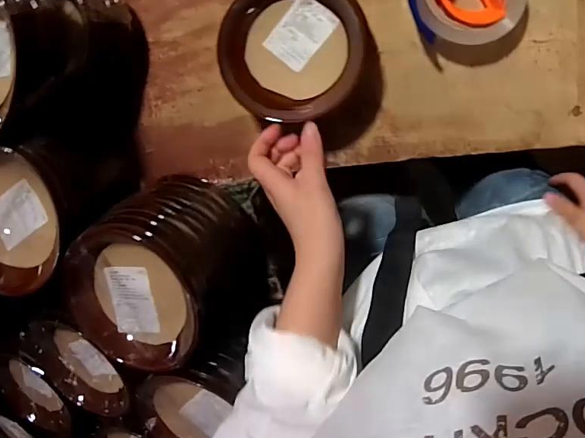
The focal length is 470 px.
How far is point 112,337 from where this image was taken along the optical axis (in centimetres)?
42.2

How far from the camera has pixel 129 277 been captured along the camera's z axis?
434 millimetres

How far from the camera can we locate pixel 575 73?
42.9cm

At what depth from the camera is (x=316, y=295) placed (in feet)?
1.239

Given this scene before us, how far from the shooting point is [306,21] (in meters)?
0.436

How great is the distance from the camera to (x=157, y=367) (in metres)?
0.409

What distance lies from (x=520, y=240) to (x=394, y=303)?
0.132m

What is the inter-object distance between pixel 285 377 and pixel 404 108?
1.018 ft

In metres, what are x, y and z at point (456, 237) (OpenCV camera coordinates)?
(0.160, 0.019, 0.439)

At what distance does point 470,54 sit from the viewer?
17.79 inches

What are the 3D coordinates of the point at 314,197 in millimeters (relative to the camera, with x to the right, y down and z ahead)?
(17, -17, 379)

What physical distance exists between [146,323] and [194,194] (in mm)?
139

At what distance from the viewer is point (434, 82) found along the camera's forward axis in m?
0.474

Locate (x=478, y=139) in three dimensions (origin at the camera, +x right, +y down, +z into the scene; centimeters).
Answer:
(20.3, -9.0, 48.6)

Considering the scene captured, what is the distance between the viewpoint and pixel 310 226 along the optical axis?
379 millimetres
